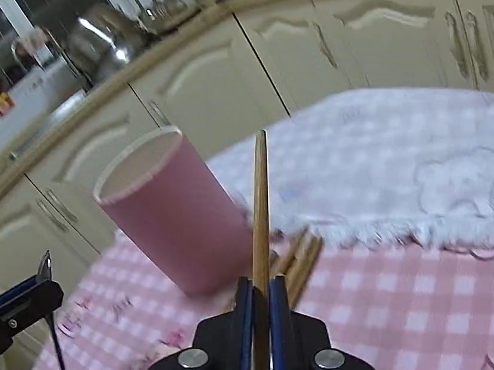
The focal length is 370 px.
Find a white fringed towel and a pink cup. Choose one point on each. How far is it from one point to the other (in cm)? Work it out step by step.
White fringed towel: pixel (438, 169), depth ≈ 25.2 cm
Pink cup: pixel (157, 190), depth ≈ 22.7 cm
Gap across the image ≈ 19.8 cm
Depth gap = 25.2 - 22.7 = 2.5 cm
Total distance = sqrt(gap across the image^2 + depth gap^2) = sqrt(19.8^2 + 2.5^2) = 20.0 cm
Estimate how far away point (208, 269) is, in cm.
26.8
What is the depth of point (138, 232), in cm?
24.4
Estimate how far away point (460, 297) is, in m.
0.18
